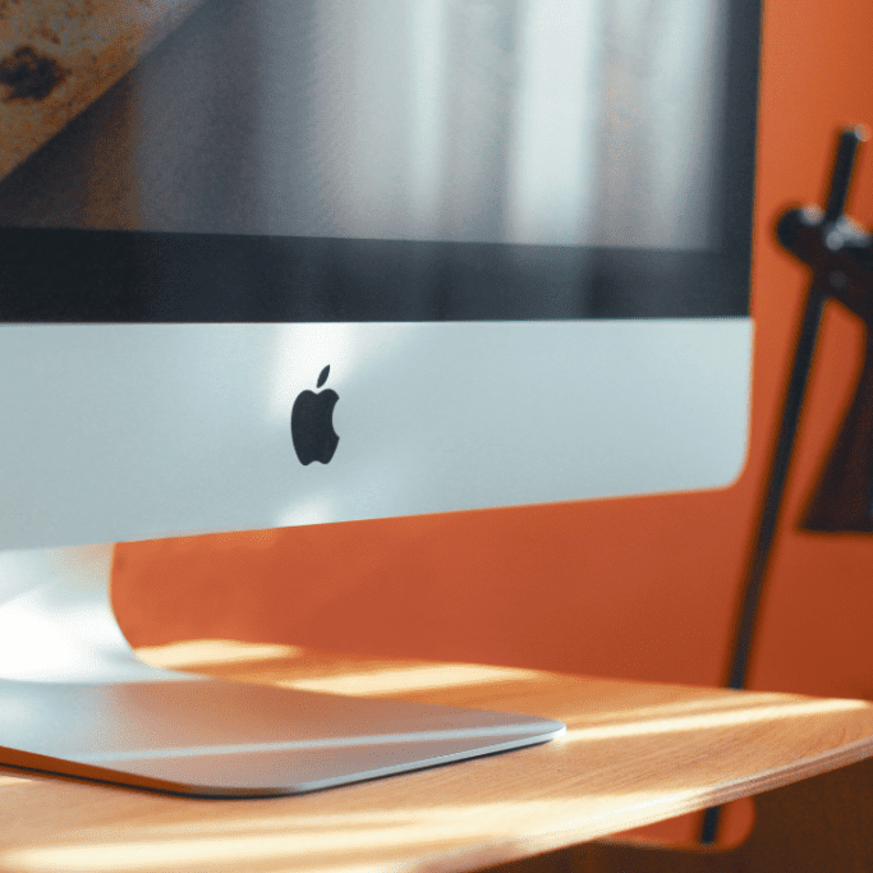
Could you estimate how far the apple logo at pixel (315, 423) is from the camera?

Approximately 81.8 cm.

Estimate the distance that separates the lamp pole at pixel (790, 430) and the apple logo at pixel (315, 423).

Approximately 50.8 cm.

